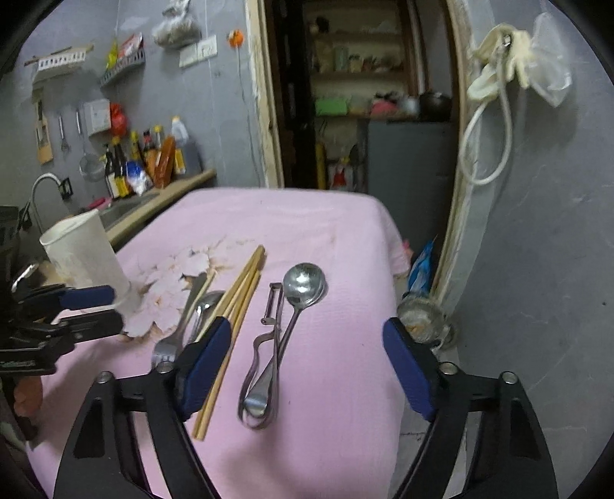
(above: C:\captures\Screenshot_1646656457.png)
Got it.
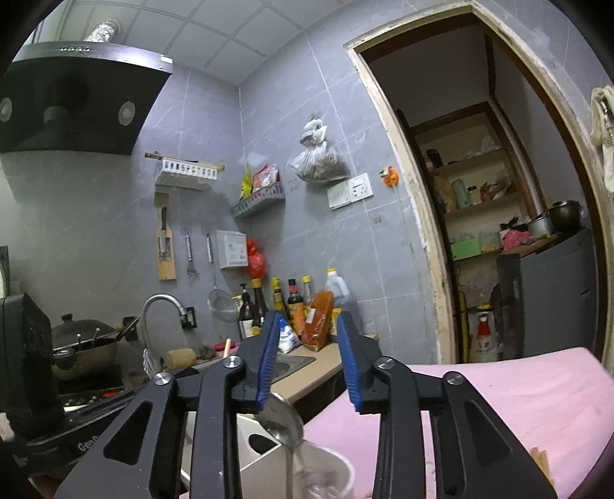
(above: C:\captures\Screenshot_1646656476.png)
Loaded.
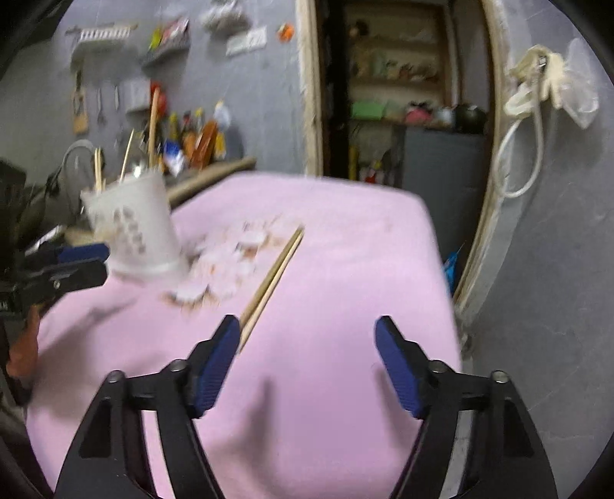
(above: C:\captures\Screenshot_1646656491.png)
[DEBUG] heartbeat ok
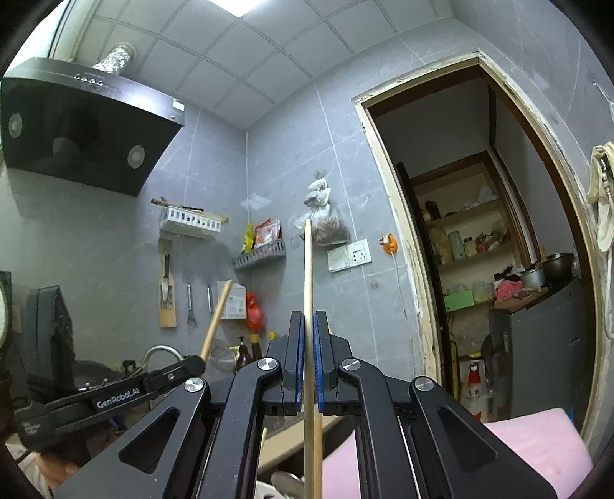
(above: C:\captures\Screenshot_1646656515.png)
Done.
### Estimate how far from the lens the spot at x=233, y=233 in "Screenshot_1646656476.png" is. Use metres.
Depth: 0.969 metres.

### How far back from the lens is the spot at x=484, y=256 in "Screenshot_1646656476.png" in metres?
Roughly 1.493 metres.

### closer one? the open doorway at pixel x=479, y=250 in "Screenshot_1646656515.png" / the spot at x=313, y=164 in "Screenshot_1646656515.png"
That would be the spot at x=313, y=164 in "Screenshot_1646656515.png".

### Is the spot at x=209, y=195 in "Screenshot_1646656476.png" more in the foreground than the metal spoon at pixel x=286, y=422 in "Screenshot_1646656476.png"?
no

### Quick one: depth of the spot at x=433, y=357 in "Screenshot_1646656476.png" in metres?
It's about 0.635 metres away.

